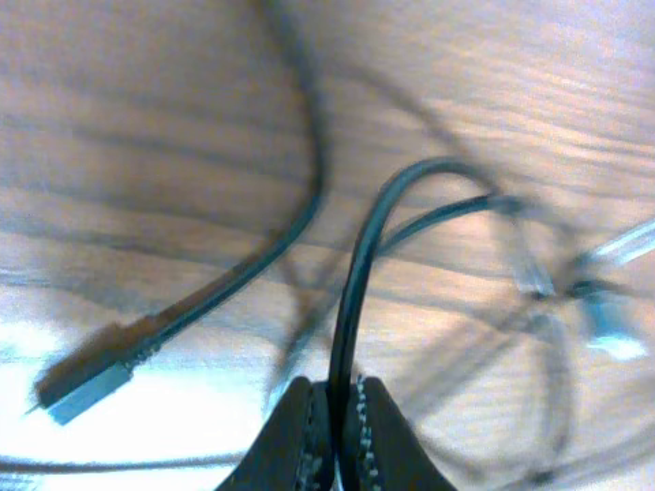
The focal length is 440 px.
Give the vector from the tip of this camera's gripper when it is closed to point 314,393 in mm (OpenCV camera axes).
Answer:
(-4, -5, -8)

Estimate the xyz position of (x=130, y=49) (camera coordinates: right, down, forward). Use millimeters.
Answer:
(-53, -53, 120)

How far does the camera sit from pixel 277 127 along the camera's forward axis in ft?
0.44

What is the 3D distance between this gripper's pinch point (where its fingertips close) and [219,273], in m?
0.06

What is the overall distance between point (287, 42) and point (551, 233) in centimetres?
12.4

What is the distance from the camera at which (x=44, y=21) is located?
4.44 inches

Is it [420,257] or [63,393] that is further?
[420,257]

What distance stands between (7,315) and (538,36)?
19.8 centimetres

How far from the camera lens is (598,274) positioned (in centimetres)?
18.7

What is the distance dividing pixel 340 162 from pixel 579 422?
0.15 metres

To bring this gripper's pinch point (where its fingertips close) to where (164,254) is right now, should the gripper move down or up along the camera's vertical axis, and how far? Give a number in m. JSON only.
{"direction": "up", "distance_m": 0.031}

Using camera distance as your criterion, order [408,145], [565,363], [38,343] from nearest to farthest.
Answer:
[38,343] < [408,145] < [565,363]

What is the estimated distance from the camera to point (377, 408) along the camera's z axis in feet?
0.25

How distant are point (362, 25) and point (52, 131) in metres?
0.10

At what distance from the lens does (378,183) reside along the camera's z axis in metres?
0.15

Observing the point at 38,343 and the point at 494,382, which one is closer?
the point at 38,343

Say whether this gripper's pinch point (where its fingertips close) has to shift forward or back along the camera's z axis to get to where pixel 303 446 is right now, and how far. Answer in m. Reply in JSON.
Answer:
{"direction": "back", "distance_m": 0.027}

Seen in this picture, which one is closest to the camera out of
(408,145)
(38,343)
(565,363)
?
(38,343)

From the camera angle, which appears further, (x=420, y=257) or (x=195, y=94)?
(x=420, y=257)

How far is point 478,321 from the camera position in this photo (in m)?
0.17

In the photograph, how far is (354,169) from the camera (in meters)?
0.14

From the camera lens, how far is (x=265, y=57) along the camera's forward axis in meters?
0.13

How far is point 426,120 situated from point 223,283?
0.287 feet

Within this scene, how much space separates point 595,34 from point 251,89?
146 millimetres

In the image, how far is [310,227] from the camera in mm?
141

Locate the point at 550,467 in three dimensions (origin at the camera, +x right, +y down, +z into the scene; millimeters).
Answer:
(95, 94, 184)

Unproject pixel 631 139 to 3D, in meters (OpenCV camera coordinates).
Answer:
(0.133, -0.046, 0.189)
